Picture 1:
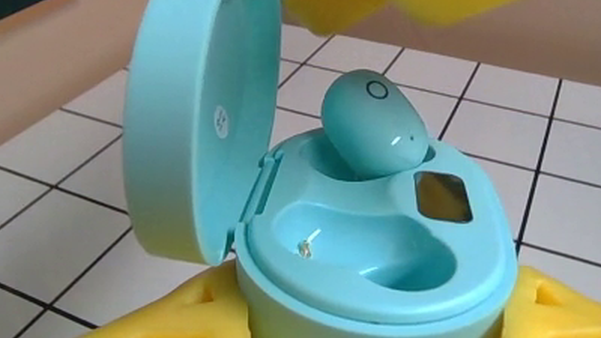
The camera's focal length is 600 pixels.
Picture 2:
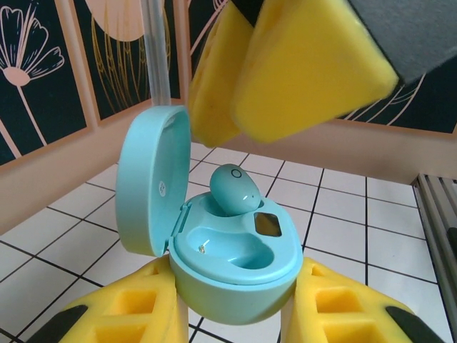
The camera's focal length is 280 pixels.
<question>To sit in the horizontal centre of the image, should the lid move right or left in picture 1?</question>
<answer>Right</answer>
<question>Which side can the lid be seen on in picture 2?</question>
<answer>Left</answer>
